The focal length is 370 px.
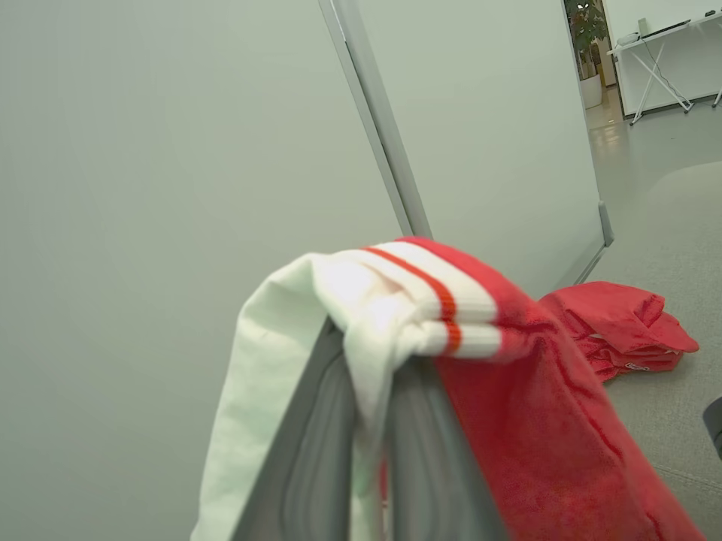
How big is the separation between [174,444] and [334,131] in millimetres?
519

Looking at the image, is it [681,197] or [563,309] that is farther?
[681,197]

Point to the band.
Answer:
(432, 300)

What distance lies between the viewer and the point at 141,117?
422mm

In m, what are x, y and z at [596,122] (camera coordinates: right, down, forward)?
(2.475, -1.558, 3.721)

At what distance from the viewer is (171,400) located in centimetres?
46.1

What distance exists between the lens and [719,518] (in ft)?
1.12

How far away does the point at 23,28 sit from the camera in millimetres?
343

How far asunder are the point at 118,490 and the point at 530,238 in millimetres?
1041

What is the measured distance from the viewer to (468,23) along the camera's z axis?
32.86 inches

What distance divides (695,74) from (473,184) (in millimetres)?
3442

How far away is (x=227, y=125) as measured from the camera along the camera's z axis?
0.49 m

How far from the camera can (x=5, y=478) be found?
356 millimetres

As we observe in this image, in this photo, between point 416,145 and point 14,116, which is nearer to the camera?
point 14,116

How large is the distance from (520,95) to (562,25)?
1.301 feet

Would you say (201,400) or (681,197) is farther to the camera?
(681,197)

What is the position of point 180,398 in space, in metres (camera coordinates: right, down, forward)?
(-0.230, 0.165, 0.468)

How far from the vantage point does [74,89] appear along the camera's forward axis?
0.38m
